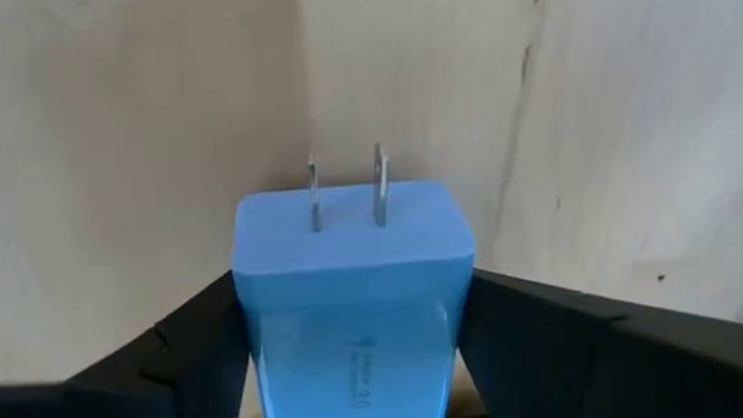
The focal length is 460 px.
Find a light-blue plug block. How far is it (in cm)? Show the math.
Pixel: (353, 314)
Opposite edges: (240, 305), (469, 283)
Size in the image = √((469 − 240)² + (305 − 283)²) = 230 px
Physical size ≈ 4.3 cm
Depth = focal length × physical size / size in the image = 460 × 4.3 / 230 = 8.6 cm
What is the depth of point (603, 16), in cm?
9.2
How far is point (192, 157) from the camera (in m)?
0.10
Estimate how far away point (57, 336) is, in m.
0.13
